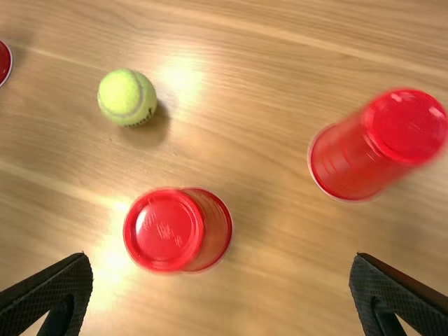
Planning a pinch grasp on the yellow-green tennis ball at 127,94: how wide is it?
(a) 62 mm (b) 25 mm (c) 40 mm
(a) 62 mm

